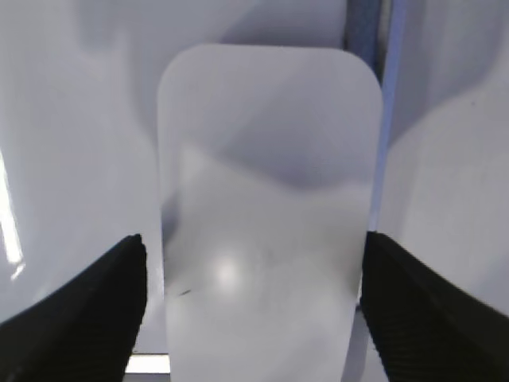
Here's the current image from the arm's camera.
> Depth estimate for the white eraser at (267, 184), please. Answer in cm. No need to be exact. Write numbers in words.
Eleven centimetres.
